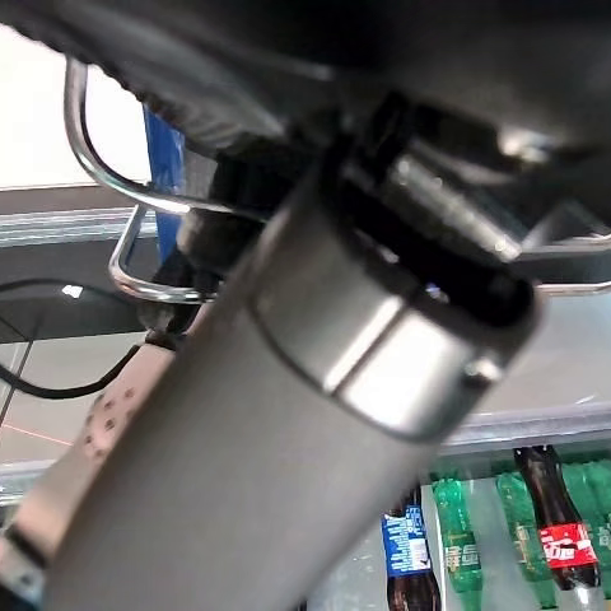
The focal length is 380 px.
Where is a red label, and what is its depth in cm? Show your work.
Location: (567, 544)
Edges: (544, 549), (590, 541)
Span in the image = sqrt((590 - 544)^2 + (549 - 541)^2) = 47 px
Actual span ≈ 5.6 cm
Depth = focal length * actual span / span in the image = 380 * 5.6 / 47 = 45.3 cm
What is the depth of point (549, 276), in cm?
91.7
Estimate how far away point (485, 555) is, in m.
0.68
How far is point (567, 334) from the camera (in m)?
0.92
